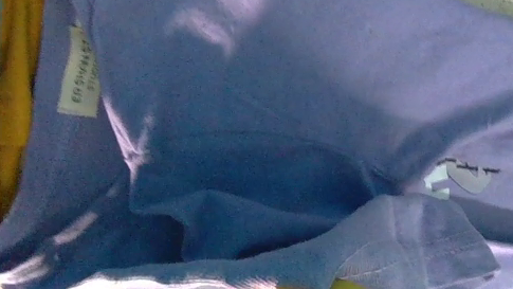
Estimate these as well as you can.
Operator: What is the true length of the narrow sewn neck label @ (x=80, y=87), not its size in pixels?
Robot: 3.4 centimeters.
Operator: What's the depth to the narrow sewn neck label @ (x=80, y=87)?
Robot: 18.9 centimeters.
